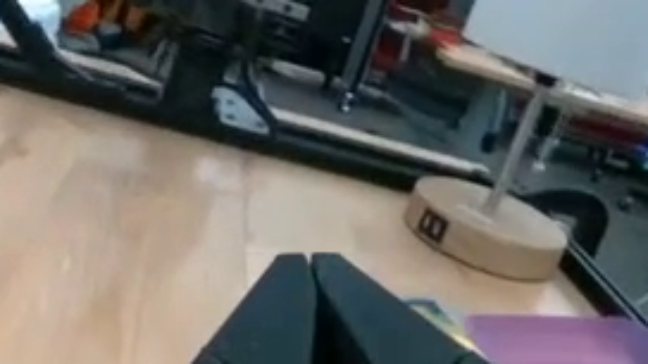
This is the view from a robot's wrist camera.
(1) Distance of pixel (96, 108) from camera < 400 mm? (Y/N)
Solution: N
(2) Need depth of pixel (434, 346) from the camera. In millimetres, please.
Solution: 79 mm
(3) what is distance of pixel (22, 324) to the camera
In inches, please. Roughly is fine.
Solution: 15 in
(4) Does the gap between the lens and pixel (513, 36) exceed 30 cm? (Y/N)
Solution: Y
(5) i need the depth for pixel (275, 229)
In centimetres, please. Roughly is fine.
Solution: 60 cm
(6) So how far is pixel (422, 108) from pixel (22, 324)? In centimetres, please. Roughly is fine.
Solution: 346 cm
